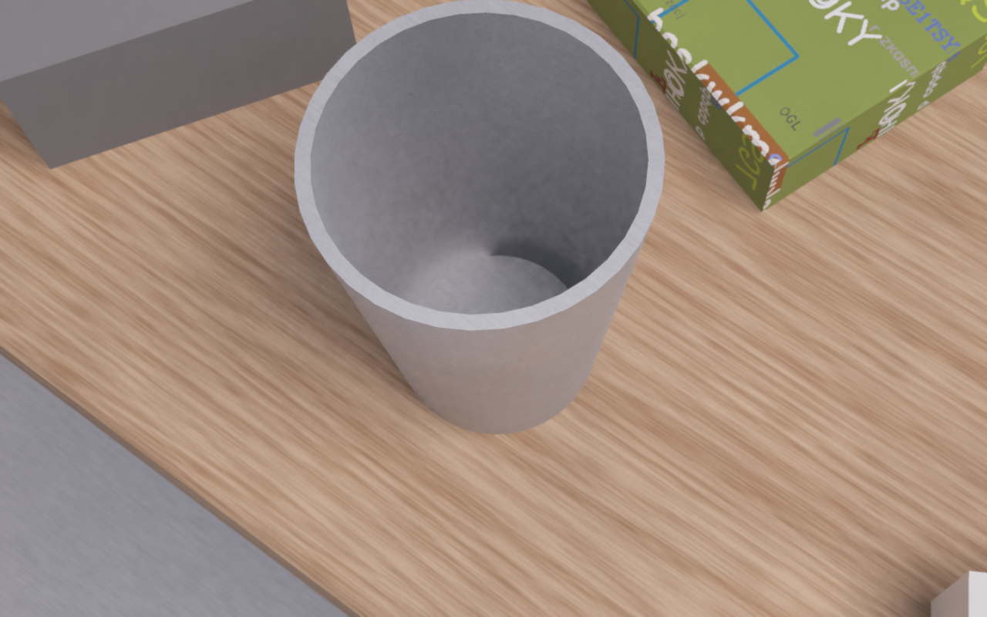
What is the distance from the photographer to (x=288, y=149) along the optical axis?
0.384 meters

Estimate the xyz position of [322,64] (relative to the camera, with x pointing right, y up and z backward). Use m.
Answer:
(-0.044, 0.063, -0.384)

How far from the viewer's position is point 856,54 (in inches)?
14.11

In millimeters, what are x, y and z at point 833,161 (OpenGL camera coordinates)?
(85, 37, -372)

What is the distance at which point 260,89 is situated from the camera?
1.262ft

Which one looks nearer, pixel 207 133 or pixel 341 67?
pixel 341 67

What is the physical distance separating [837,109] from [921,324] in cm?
5.6

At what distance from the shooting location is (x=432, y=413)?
0.356 metres

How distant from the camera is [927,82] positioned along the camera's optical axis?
364mm

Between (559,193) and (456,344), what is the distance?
2.80 inches

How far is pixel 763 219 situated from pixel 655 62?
49mm

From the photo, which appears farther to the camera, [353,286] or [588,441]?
[588,441]

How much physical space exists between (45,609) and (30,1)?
33.66 inches

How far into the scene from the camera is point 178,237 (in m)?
0.376

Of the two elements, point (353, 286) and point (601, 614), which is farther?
point (601, 614)

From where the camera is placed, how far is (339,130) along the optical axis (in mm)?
288

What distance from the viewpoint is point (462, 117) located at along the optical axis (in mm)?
314

